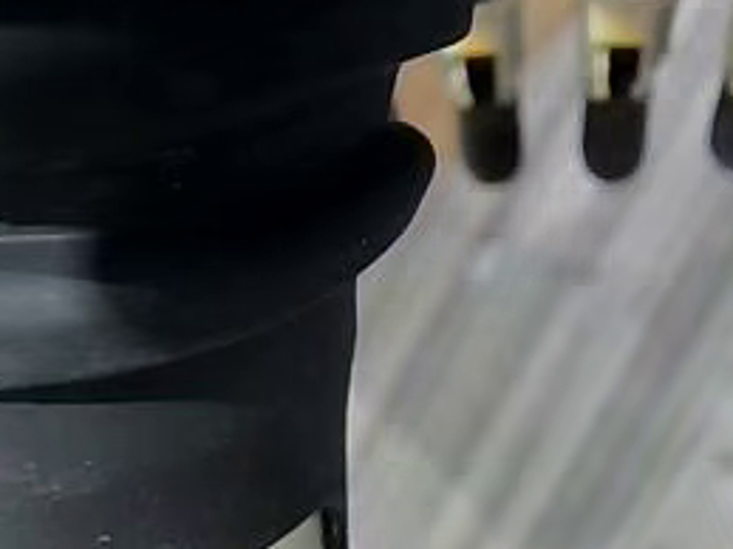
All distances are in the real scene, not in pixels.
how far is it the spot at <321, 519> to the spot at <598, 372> Measured point to point, the spot at <321, 519> and the spot at <598, 372> are 522 millimeters apart.
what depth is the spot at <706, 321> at Measured from the camera, the spot at <706, 321> is 548 millimeters away.
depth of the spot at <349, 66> Along the camera's viewing axis, the spot at <349, 66> is 62 millimeters out.
